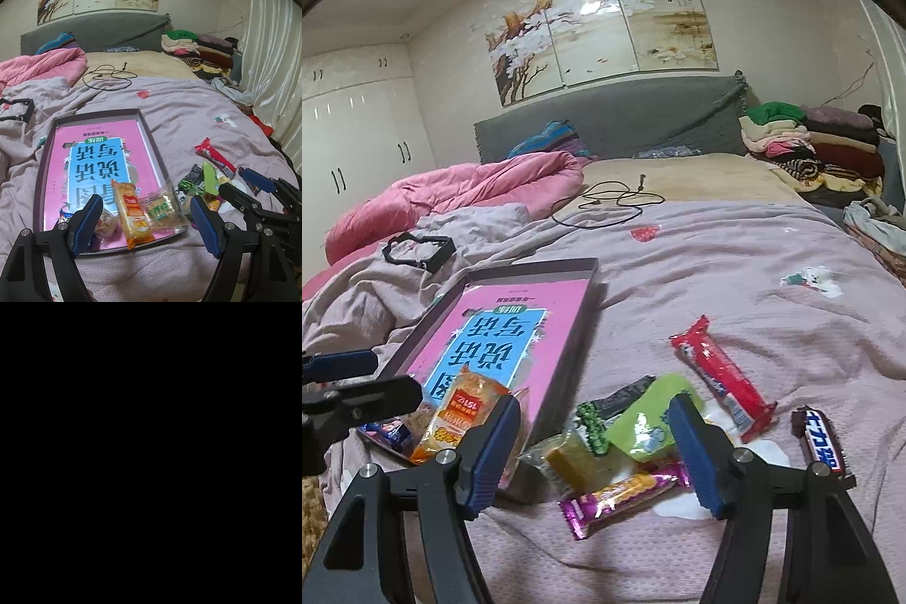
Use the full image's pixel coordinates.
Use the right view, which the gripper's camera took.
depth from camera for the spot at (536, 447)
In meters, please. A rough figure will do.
0.16 meters
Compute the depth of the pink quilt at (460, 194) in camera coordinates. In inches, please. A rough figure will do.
35 inches
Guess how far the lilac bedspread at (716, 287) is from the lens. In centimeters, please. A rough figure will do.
33 centimeters
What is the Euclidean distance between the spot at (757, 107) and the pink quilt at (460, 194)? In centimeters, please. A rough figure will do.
175 centimeters
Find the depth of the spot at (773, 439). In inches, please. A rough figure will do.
7 inches
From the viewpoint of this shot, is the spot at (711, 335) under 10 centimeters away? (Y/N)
N
